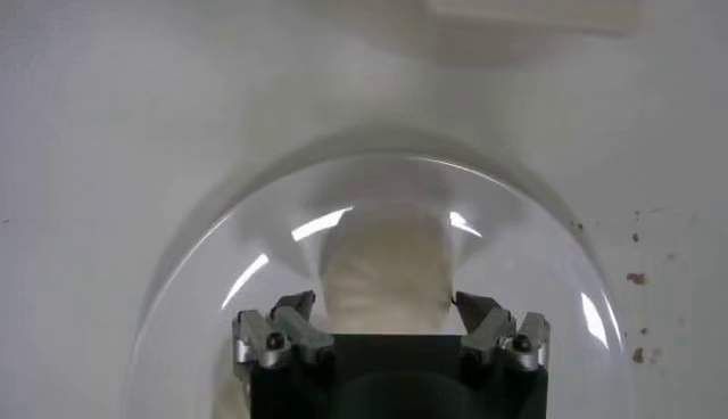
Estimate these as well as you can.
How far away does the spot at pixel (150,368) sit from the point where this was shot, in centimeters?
22.4 cm.

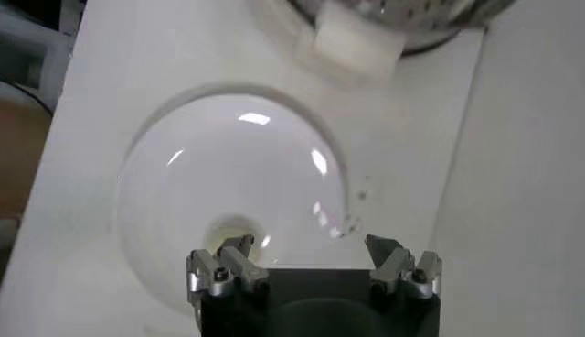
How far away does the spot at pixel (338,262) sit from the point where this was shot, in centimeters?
46.5 cm.

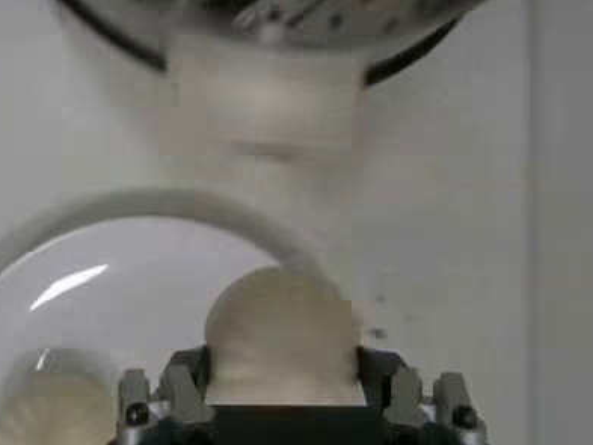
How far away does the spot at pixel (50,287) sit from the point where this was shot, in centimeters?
38.9 cm.

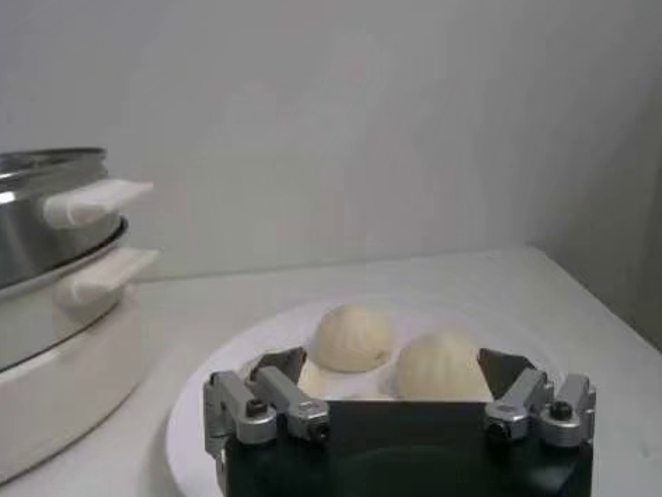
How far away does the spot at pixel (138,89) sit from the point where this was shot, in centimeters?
61.9 cm.

